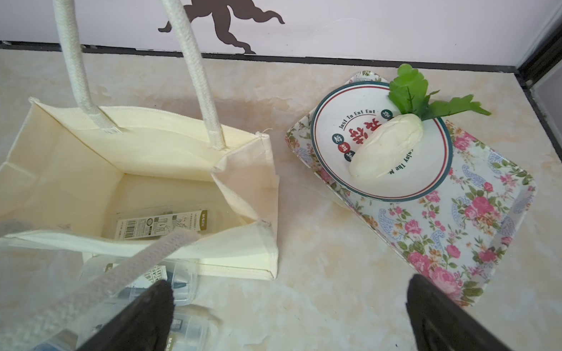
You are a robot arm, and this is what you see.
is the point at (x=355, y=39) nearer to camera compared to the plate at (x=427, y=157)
no
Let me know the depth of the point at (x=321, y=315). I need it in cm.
28 cm
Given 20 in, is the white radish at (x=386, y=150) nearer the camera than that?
yes
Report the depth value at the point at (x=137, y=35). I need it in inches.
19 in
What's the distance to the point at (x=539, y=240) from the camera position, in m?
0.30 m
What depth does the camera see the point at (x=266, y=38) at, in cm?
46 cm
